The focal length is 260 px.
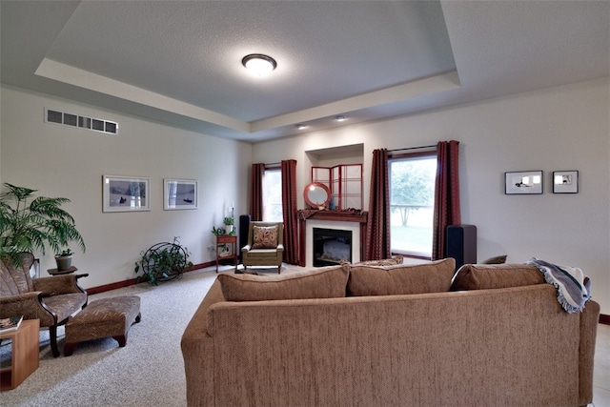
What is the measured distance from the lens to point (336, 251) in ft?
16.1

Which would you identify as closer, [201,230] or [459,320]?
[459,320]

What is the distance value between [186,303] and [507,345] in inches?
130

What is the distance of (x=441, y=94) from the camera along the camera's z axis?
3262mm

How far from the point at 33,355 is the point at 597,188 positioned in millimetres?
5386

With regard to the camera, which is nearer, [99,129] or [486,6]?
[486,6]

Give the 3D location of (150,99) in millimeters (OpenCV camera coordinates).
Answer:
(-2119, -1421, 3625)

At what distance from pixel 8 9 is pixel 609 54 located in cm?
481

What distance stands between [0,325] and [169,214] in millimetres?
2764

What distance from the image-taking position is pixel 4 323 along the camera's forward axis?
1924 millimetres

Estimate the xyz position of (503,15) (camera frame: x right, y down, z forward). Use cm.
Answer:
(140, -133, 187)

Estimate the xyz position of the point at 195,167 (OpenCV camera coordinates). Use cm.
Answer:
(-204, -68, 496)

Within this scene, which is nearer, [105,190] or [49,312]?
[49,312]

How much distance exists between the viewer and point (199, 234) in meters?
5.06

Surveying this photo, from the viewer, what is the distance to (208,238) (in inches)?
205

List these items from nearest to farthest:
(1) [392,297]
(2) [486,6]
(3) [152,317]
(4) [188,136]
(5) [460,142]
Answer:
(1) [392,297], (2) [486,6], (3) [152,317], (5) [460,142], (4) [188,136]

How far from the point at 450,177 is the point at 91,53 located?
4373mm

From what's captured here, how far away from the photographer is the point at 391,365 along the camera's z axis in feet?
4.55

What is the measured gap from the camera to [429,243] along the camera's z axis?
393 cm

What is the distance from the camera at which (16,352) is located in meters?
1.87

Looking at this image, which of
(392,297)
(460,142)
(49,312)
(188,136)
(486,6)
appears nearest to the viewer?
(392,297)

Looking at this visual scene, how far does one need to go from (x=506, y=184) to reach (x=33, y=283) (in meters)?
5.30

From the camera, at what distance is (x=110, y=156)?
12.6 ft
